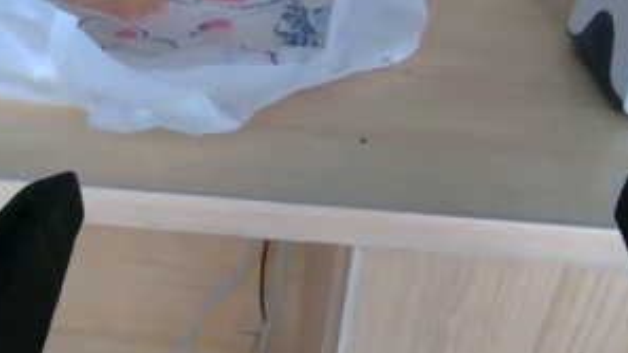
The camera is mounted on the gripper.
Please give distance of the spot at pixel (360, 326) from the spot at pixel (244, 189). (in cm) About 8.7 centimetres.
Okay, the spot at pixel (223, 292) versus the spot at pixel (244, 189): which one's closer to the camera? Looks like the spot at pixel (244, 189).
At what distance from the camera does the spot at pixel (409, 328) appear? (in cm) I'd estimate 31.6 centimetres.
The spot at pixel (485, 43) is how far from the camera? (in cm) Roughly 41.3 centimetres.
Need depth of the spot at pixel (605, 335) from the camera. (in cm) Depth: 31.5 centimetres.
The spot at pixel (360, 326) is how far from the camera? (in cm) The camera is 31.7 centimetres from the spot at pixel (360, 326).
In this picture, how far from the camera is the spot at pixel (220, 144)? (in cm) The depth is 30.8 centimetres.
